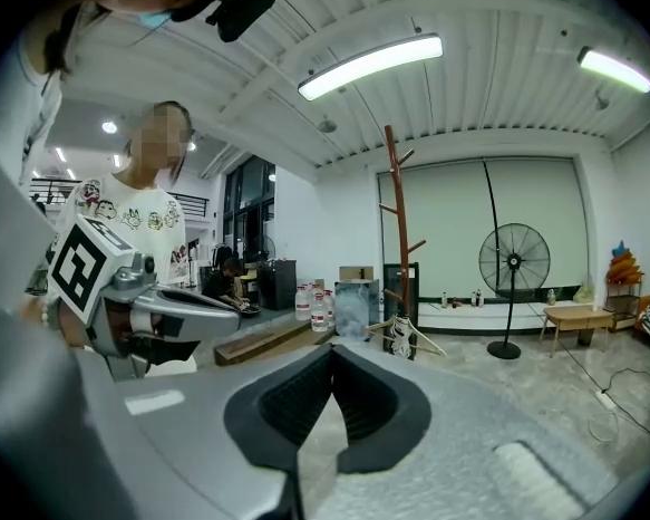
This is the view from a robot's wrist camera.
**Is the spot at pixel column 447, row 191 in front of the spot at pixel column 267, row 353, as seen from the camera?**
nope

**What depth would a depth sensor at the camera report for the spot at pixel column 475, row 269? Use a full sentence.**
The distance from the camera to the spot at pixel column 475, row 269 comes out to 1.85 metres.

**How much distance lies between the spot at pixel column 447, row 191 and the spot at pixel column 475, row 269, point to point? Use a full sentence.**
The vector from the spot at pixel column 447, row 191 to the spot at pixel column 475, row 269 has a length of 1.19 metres.

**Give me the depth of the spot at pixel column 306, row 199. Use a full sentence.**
The depth of the spot at pixel column 306, row 199 is 3.24 metres.

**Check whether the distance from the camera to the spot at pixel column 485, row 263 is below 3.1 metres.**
yep

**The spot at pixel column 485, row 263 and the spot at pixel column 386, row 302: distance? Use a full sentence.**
The estimated distance from the spot at pixel column 386, row 302 to the spot at pixel column 485, row 263 is 1.24 metres.

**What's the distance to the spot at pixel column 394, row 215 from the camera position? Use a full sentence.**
The distance from the camera to the spot at pixel column 394, row 215 comes out to 2.51 metres.

